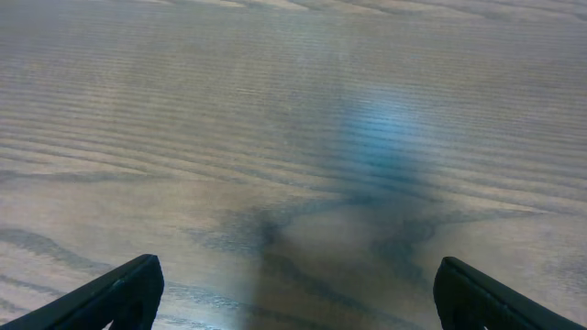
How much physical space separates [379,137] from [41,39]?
32.3 centimetres

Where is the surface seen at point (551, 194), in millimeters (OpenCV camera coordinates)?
(168, 19, 194)

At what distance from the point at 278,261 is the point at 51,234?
0.154 m

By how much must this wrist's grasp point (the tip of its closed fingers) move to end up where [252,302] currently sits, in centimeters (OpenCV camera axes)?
(-2.5, 4.7, 8.0)

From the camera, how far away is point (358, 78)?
242mm

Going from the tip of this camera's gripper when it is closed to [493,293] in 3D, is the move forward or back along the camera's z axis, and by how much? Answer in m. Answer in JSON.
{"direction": "back", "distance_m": 0.027}

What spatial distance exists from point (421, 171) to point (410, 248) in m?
0.054

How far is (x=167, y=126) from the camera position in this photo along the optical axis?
0.231 m

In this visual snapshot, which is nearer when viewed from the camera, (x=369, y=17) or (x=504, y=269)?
(x=504, y=269)

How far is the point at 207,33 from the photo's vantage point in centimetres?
27.3

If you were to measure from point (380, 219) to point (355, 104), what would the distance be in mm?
92

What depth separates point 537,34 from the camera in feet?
0.832

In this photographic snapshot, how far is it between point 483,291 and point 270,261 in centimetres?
13.2

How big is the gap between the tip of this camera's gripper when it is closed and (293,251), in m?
0.093

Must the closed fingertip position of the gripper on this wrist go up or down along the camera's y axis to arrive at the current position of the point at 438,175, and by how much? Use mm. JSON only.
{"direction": "up", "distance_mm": 27}

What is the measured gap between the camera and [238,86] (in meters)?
0.244

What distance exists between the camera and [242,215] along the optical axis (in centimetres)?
19.7

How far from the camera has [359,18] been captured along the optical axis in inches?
10.68

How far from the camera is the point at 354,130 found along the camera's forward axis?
22.1 centimetres

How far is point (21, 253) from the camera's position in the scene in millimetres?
193

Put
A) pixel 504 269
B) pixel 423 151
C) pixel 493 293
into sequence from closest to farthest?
pixel 493 293 → pixel 504 269 → pixel 423 151

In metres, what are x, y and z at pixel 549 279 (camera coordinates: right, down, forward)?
(0.149, 0.067, 0.173)

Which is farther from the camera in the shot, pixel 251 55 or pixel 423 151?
pixel 251 55

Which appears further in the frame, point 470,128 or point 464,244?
point 470,128

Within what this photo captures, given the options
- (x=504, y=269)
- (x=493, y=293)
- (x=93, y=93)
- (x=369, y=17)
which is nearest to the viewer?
(x=493, y=293)

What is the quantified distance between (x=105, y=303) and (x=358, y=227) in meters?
0.148

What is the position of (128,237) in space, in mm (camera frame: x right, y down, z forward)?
(-110, 47, 194)
